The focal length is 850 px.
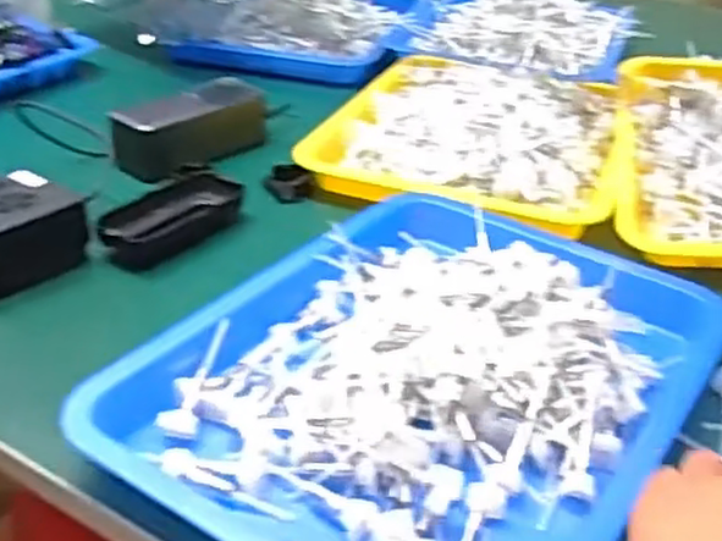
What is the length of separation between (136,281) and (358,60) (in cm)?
43.9

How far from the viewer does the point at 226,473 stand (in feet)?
1.416

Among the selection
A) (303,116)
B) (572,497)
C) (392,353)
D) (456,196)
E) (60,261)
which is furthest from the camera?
(303,116)

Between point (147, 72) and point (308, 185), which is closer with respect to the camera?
point (308, 185)

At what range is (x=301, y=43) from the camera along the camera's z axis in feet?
3.162

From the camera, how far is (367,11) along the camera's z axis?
1.007 m

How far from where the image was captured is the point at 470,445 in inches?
17.11

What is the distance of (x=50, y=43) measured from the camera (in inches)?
36.27

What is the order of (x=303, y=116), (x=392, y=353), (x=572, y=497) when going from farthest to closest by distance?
(x=303, y=116) → (x=392, y=353) → (x=572, y=497)

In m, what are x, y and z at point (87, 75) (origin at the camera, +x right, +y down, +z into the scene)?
(-0.296, -0.214, 0.949)

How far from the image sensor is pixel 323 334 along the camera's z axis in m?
0.526

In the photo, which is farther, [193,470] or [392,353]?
[392,353]

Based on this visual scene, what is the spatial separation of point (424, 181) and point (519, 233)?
0.372 ft

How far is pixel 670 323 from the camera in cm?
54.1

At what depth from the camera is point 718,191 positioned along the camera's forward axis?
637mm

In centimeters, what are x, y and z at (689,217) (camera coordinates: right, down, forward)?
(25.4, -4.0, 64.0)

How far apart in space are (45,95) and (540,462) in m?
0.680

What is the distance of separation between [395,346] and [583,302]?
122 mm

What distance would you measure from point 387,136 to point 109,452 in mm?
404

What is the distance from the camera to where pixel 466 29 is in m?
1.007

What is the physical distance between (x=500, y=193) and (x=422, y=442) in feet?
0.936

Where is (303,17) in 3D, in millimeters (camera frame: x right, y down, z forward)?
(-67, -294, 986)

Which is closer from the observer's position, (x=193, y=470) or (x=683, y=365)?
(x=193, y=470)
